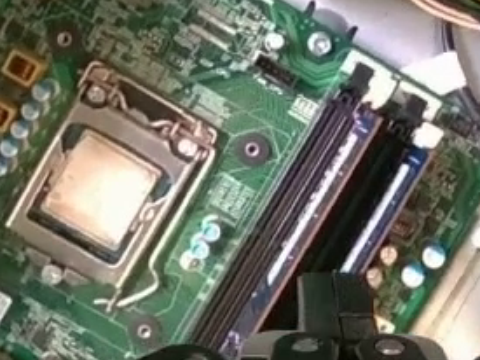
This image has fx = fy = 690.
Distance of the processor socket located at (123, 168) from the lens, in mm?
The processor socket located at (123, 168) sits about 234 millimeters away.
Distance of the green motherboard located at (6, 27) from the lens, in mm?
The green motherboard located at (6, 27) sits about 235 millimeters away.
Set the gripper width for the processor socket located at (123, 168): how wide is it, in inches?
roughly 2 inches
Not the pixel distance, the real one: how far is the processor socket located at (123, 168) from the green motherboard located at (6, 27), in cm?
6 centimeters or so.
